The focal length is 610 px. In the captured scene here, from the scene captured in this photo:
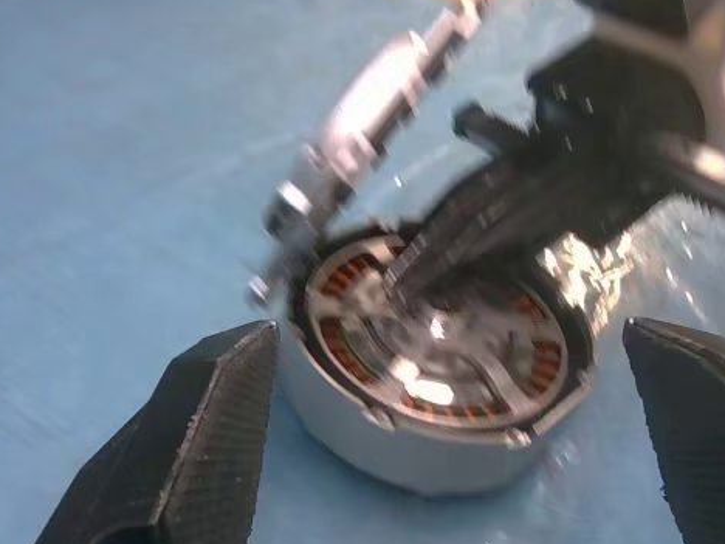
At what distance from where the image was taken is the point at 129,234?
24.5 cm

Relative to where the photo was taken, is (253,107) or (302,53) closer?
(253,107)

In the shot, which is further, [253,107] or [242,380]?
[253,107]

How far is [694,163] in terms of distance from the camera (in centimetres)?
15.8

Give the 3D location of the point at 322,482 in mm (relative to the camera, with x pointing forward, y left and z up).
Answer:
(168, 11, -59)

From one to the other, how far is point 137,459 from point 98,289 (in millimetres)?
168

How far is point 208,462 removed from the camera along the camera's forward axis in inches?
2.80

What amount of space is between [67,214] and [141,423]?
0.21m

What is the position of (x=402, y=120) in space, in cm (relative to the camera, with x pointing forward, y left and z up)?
(16.1, -1.1, 4.0)

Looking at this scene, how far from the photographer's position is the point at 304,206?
0.16 meters

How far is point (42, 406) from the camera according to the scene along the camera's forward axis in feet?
0.58

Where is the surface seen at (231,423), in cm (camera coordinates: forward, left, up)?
(8.0, 1.7, -2.0)

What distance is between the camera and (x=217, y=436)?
0.244 feet

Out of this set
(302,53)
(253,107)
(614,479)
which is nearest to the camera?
(614,479)

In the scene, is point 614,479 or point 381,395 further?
point 614,479

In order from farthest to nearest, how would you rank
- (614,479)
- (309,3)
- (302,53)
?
(309,3), (302,53), (614,479)

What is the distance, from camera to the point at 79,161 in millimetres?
282

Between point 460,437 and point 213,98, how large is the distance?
0.27m

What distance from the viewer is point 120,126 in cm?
31.2

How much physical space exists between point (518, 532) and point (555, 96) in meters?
0.13

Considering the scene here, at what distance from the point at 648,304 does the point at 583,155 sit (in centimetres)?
10.9

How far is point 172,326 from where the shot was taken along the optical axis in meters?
0.21

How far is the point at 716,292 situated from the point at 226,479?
0.860 ft
